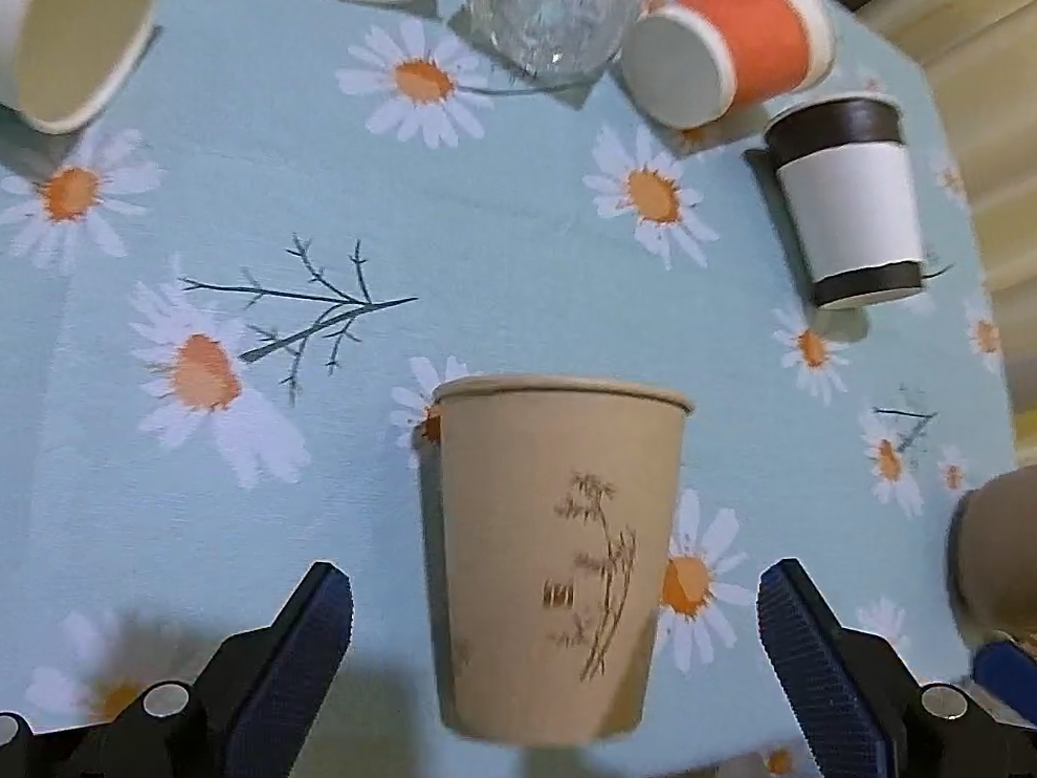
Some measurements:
i need the depth for the black-and-white cup near [838, 154]
Somewhere near 0.256 meters.
how wide the tan paper cup near [558, 476] is?
0.054 meters or so.
Which is further off, the orange cup near [756, 36] or the tan paper cup near [558, 476]?
The farther one is the orange cup.
